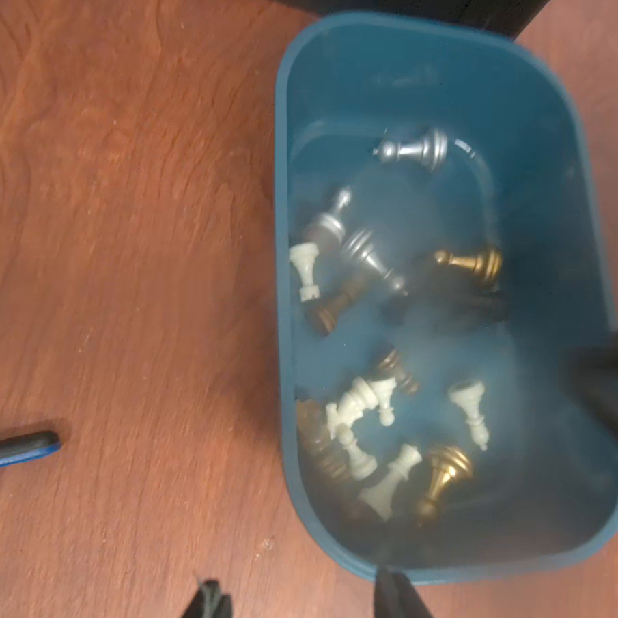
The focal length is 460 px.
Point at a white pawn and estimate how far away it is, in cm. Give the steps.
Pixel: (374, 496)
Edge pixels: (371, 508), (420, 454)
Span in pixels = sqrt((420 - 371)^2 + (508 - 454)^2) = 73 px
Physical span ≈ 3.7 cm
Depth = focal length * physical span / span in pixels = 460 * 3.7 / 73 = 23.3 cm
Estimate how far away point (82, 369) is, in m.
0.227
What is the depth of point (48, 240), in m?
0.235
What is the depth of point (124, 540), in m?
0.217
